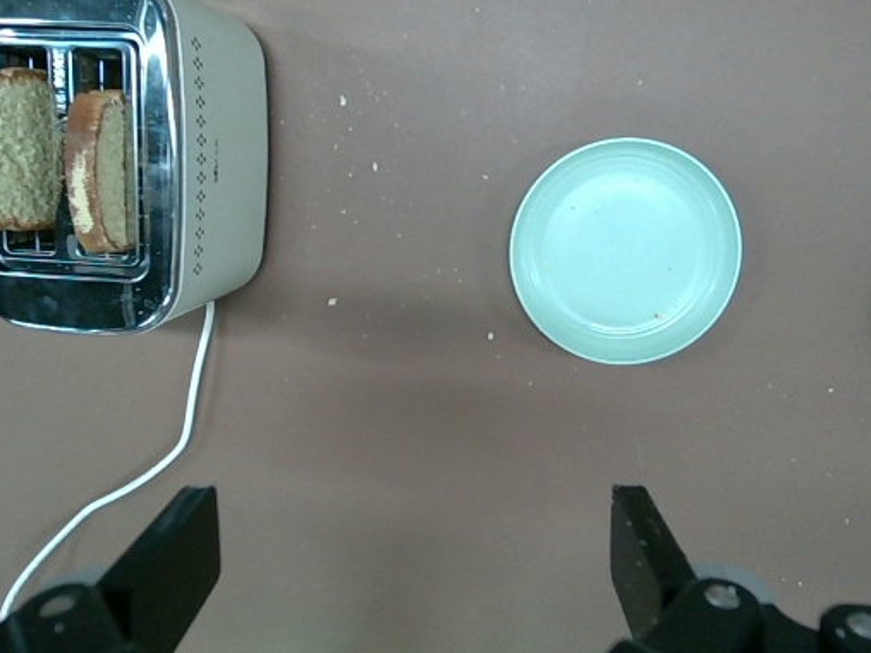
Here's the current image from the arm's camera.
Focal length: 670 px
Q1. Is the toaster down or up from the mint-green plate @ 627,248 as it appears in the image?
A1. up

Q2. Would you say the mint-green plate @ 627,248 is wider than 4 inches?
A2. yes

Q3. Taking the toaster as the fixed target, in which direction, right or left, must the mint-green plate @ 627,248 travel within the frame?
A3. left

